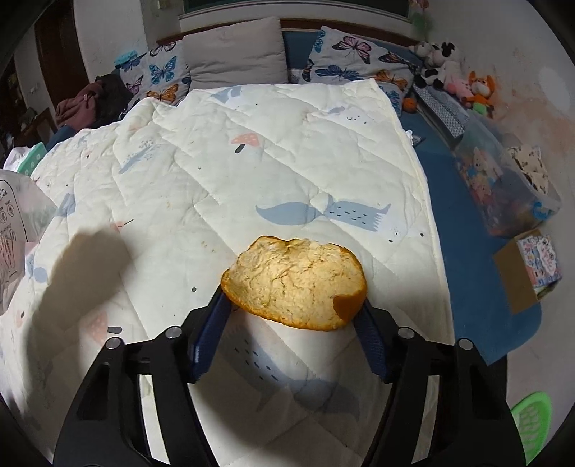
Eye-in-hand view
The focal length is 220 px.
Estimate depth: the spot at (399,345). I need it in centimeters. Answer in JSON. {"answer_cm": 6.6}
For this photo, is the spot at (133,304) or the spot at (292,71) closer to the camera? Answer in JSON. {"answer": "spot at (133,304)"}
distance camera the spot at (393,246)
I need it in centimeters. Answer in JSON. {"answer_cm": 13.4}
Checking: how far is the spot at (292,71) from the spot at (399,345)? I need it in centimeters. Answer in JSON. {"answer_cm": 135.2}
